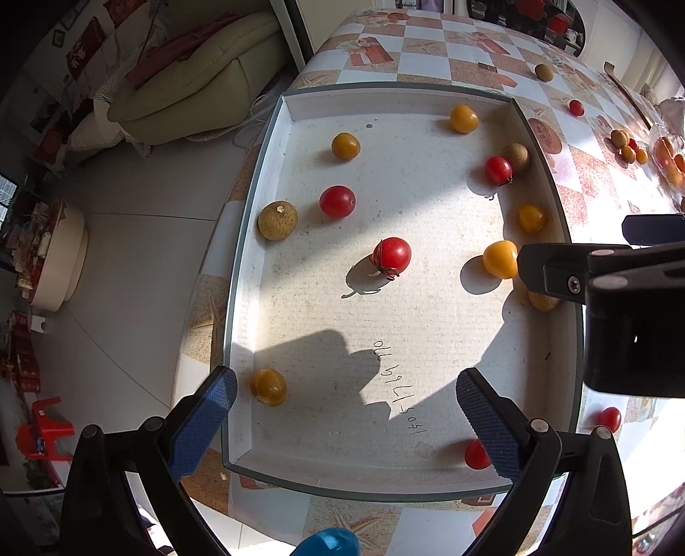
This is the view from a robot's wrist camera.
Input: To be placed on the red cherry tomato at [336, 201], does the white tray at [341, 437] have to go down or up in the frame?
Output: up
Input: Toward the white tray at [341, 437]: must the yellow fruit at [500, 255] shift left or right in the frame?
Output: left
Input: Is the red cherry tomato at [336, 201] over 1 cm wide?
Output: yes
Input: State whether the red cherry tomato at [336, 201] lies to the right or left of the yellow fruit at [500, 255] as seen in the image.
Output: left
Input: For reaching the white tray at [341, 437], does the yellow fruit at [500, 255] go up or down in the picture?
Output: down
